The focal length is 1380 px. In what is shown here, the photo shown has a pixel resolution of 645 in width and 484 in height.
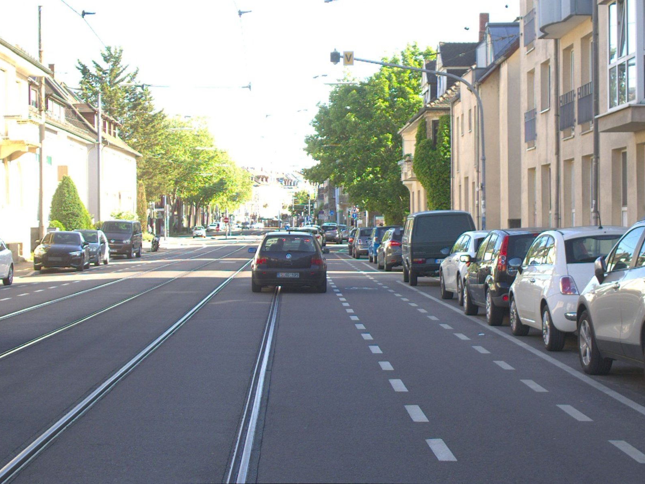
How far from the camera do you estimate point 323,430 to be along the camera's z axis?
10324 mm

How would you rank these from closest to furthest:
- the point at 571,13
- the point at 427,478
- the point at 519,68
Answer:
the point at 427,478 → the point at 571,13 → the point at 519,68

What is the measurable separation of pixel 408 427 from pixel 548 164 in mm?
28090

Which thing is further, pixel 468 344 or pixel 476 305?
pixel 476 305

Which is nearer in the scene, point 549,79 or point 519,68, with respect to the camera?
point 549,79

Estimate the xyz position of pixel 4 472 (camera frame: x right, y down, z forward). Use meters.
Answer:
(-1.98, 1.43, 8.56)

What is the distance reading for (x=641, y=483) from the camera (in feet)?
27.9

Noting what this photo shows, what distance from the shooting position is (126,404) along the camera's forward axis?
11.7 meters

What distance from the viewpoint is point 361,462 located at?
8.95 meters

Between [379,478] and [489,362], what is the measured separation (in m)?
7.26

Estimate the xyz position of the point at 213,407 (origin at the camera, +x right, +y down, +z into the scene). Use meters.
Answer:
(-0.90, 1.36, 11.41)

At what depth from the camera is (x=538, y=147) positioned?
3942cm

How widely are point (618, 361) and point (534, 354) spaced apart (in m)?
2.60

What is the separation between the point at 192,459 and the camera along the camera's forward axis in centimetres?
892

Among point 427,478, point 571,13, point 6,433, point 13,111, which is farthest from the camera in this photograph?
point 13,111

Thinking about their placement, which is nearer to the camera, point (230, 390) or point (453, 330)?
point (230, 390)

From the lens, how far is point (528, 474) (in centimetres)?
866

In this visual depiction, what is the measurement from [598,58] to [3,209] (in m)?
27.6

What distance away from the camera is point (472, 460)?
9.16 m

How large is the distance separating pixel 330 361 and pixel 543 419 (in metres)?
4.72

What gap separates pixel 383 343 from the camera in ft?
58.1

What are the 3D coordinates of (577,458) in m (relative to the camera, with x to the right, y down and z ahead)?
(1.69, 1.43, 9.22)

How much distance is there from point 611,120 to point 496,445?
2142cm
